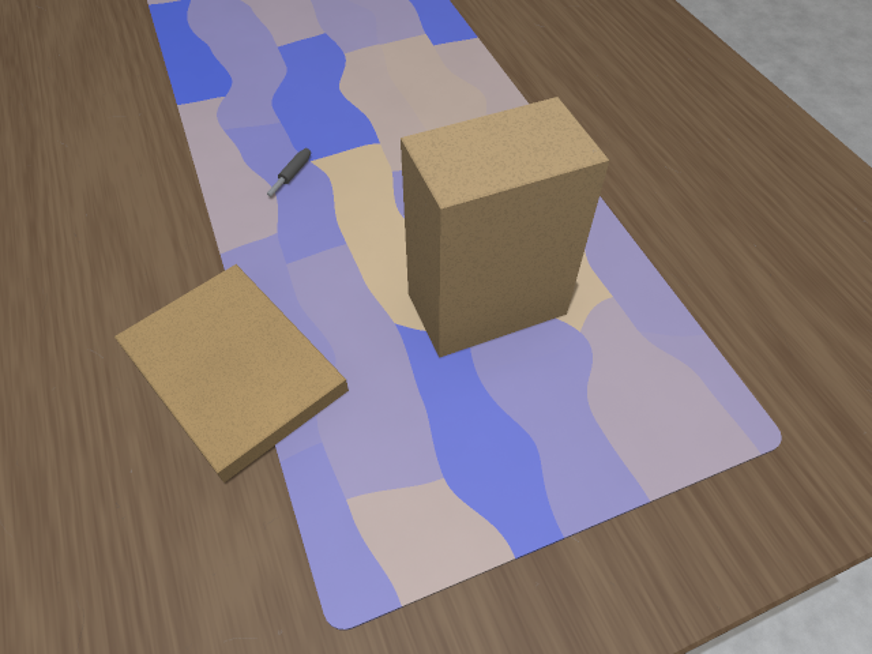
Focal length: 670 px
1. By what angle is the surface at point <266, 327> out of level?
~0 degrees
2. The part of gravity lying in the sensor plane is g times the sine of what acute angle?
~35 degrees
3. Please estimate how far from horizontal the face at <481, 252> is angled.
~90 degrees
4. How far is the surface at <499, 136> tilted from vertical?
~90 degrees
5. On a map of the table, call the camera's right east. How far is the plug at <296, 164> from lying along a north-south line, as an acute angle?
~26 degrees
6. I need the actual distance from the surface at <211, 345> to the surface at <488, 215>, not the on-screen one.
~7 inches
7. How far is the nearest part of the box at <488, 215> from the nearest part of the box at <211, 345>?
~2 inches
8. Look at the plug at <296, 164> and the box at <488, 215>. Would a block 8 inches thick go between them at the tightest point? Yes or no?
no
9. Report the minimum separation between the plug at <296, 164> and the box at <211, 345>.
~3 inches
